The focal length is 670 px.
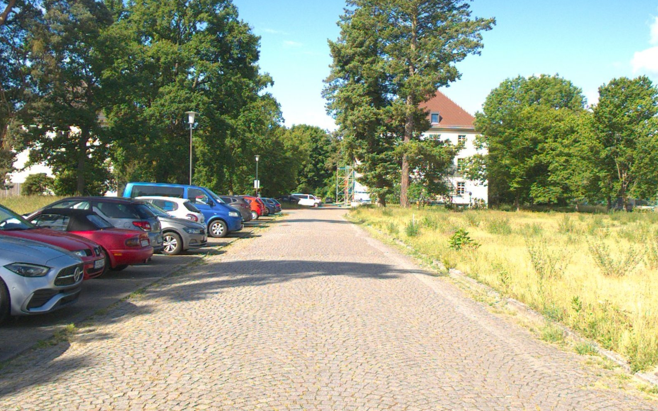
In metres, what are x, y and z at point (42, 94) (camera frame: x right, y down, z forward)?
(-21.87, -8.08, 51.37)

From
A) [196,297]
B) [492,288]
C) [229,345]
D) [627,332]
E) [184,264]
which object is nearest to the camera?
[229,345]

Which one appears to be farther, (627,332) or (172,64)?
(172,64)

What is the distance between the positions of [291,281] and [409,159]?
5443 centimetres

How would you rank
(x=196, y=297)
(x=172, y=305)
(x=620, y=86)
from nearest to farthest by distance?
(x=172, y=305), (x=196, y=297), (x=620, y=86)

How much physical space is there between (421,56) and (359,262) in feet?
172

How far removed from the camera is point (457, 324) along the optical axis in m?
8.31

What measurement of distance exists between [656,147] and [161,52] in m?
49.1

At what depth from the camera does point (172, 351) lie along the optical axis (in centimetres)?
661

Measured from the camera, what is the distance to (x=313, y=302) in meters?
9.67

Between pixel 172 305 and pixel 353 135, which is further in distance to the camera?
pixel 353 135

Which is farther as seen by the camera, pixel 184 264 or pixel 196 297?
pixel 184 264

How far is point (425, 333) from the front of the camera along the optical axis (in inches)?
298

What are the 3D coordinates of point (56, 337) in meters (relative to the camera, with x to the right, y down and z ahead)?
(-3.06, 1.41, 7.56)

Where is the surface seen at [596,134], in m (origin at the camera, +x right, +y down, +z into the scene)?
(23.72, -6.00, 59.10)

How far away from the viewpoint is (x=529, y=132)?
6903 cm

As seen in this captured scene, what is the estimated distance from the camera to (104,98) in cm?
6599

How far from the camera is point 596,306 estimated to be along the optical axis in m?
8.84

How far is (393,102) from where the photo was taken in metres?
64.5

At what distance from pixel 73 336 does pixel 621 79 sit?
5660 cm

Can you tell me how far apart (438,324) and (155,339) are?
342cm

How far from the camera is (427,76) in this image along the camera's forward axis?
64994 millimetres

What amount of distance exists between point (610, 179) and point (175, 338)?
58.0 m
